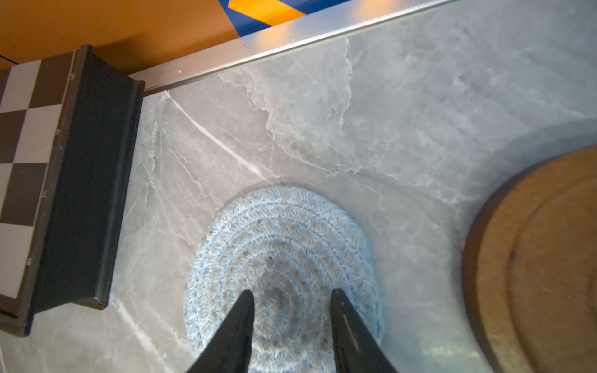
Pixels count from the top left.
If the pale-blue spiral near (280, 258) and the wooden disc near (537, 268) swapped places, would the pale-blue spiral near (280, 258) end up farther left in the picture? No.
Suppose a calibration error shifted a marker from the pale-blue spiral near (280, 258) to the wooden disc near (537, 268). In which direction is the shift, right or left? Right.
